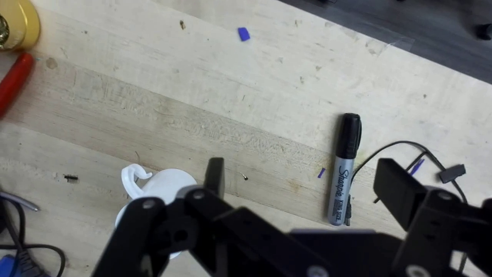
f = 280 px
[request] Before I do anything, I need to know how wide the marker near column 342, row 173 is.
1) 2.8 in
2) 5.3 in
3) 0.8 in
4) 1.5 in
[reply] 3
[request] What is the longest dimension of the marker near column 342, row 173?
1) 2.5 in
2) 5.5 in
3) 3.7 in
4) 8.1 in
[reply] 2
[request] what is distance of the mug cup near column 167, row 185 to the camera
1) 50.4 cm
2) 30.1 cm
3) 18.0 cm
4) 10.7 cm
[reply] 2
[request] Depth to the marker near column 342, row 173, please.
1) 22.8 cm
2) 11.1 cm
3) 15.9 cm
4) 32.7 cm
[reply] 4
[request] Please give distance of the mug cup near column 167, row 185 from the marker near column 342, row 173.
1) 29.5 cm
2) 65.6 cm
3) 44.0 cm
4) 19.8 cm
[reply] 4
